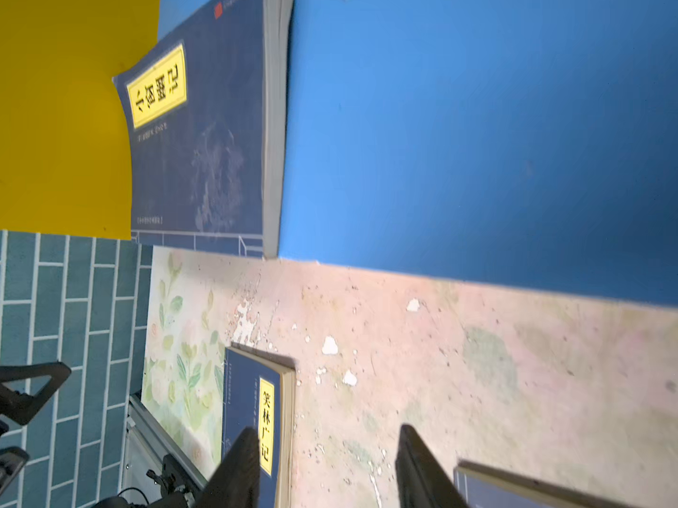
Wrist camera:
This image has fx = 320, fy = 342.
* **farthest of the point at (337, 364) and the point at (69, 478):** the point at (69, 478)
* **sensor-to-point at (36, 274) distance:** 52.7 cm
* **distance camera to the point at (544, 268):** 8.9 cm
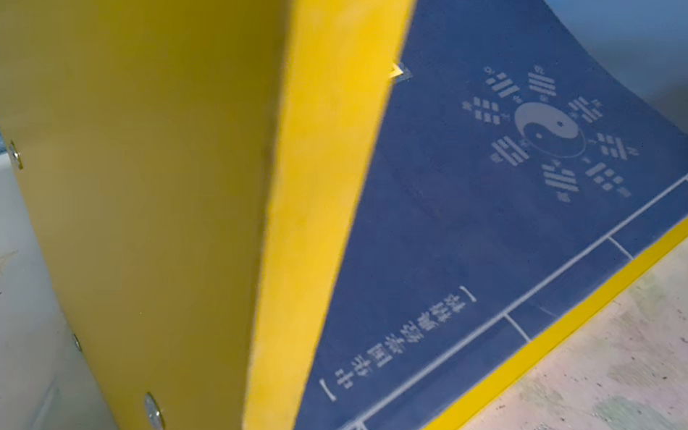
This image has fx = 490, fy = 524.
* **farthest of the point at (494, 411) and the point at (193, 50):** the point at (494, 411)
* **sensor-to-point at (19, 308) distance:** 28.3 cm
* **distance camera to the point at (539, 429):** 31.2 cm
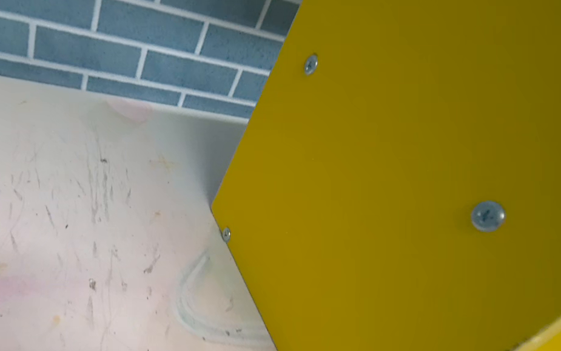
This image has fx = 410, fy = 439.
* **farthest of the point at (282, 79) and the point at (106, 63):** the point at (106, 63)
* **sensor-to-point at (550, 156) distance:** 17.4 cm
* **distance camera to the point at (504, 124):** 18.6 cm
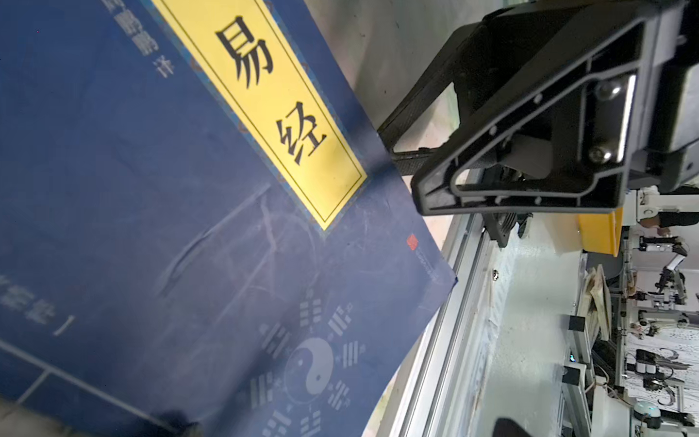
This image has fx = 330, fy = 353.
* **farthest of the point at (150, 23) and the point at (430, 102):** the point at (430, 102)
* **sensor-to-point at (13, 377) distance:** 6.7 cm
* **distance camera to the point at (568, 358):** 63.4 cm
